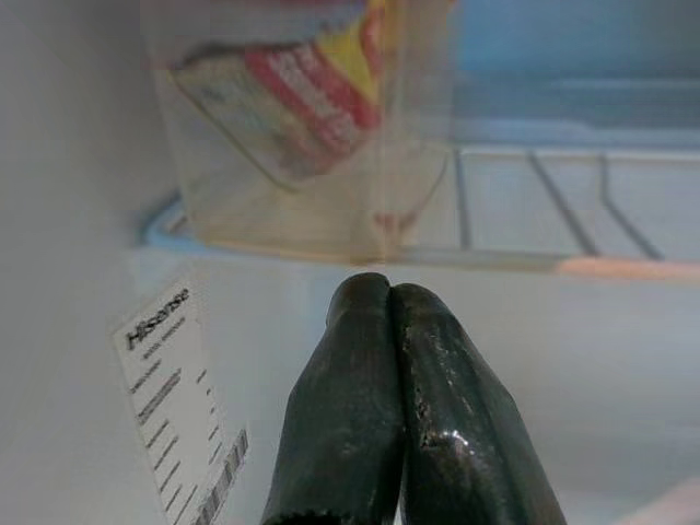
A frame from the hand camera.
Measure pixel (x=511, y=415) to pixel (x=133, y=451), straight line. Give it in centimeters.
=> ~12.4 cm
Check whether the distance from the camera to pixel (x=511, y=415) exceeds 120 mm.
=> No
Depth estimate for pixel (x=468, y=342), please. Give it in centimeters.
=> ~7.3 cm
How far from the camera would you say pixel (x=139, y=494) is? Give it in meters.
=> ~0.142 m
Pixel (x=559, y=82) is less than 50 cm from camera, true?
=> Yes
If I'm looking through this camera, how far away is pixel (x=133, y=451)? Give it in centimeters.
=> ~13.8 cm
